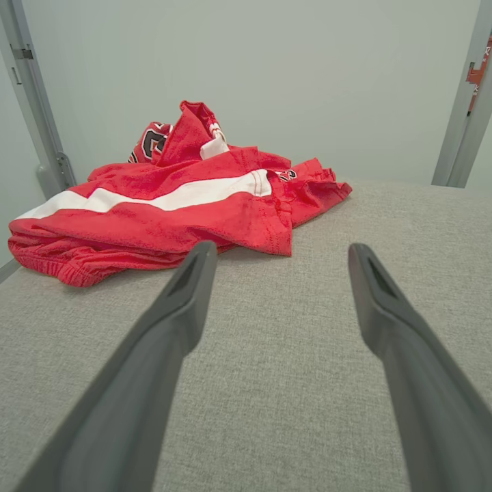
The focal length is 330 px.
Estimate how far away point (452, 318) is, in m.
0.244
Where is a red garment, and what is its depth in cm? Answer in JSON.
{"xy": [156, 223], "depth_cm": 27.9}
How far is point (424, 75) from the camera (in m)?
0.652
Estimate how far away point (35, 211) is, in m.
0.325
